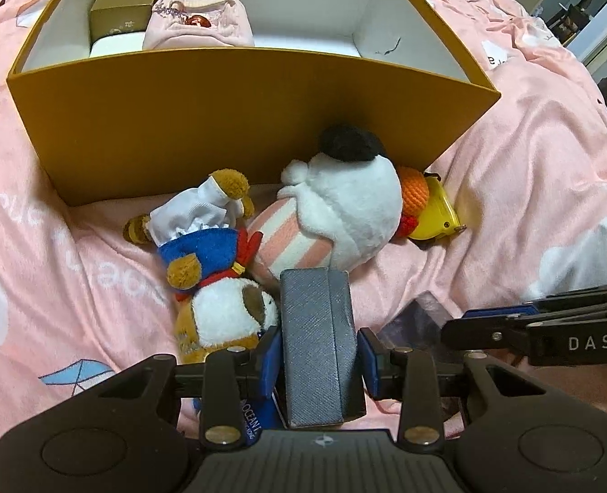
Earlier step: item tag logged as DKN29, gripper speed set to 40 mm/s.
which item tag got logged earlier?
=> The logged item tag was DKN29.
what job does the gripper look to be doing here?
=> It looks to be picking and placing small items around an open container on a bed.
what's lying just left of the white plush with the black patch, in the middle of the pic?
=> It's a small plush toy in a white top and blue skirt.
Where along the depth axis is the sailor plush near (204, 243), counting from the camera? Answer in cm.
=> 16.0
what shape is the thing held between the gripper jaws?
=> It's a narrow rectangular block shape.
